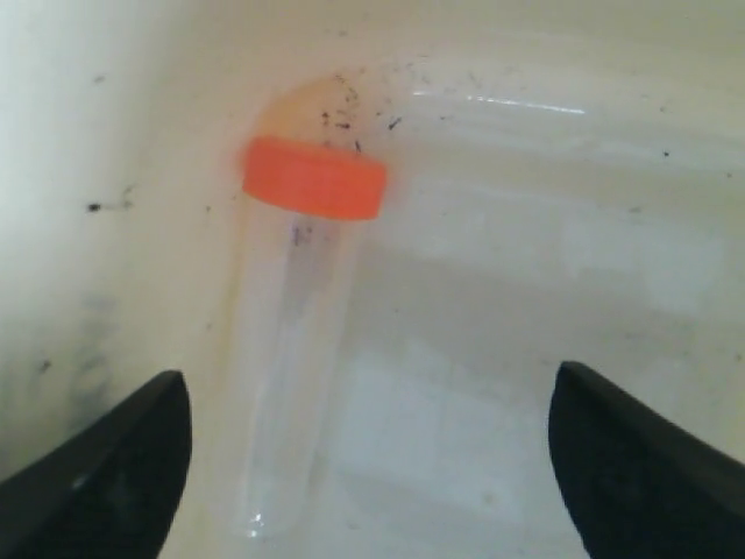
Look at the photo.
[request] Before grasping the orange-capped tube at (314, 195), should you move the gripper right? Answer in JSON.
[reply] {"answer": false}
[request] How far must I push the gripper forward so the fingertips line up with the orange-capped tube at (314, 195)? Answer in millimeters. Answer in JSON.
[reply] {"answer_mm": 29}
